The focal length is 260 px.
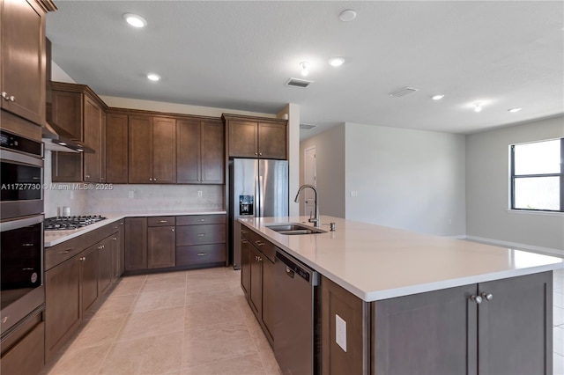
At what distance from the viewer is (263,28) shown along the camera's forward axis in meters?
2.29

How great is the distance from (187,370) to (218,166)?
2964 millimetres

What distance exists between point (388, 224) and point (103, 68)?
587 cm

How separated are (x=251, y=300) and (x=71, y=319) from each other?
1435mm

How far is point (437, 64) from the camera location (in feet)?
9.67

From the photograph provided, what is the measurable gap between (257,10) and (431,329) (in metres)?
2.36

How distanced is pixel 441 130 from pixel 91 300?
7.30 m

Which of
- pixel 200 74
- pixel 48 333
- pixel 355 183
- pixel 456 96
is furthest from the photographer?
pixel 355 183

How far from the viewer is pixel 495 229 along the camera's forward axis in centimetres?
603

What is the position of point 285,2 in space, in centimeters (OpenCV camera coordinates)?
(3, -141, 196)

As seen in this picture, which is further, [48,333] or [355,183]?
[355,183]

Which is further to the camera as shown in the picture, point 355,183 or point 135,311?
point 355,183

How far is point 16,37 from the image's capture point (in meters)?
1.38

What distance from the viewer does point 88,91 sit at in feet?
9.98

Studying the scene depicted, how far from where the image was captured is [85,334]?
2.18 meters

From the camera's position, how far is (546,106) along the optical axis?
4.36 meters

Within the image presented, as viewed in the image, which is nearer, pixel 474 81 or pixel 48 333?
pixel 48 333

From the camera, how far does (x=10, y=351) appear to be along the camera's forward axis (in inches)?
51.4

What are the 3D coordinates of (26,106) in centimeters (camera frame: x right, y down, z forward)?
(-144, -46, 145)

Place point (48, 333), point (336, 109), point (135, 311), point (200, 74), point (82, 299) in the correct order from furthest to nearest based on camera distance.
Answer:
point (336, 109), point (200, 74), point (135, 311), point (82, 299), point (48, 333)

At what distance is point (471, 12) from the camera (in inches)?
81.5

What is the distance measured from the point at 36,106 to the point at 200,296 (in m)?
2.31

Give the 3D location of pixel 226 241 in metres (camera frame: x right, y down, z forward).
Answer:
(-0.87, 0.85, 4.05)
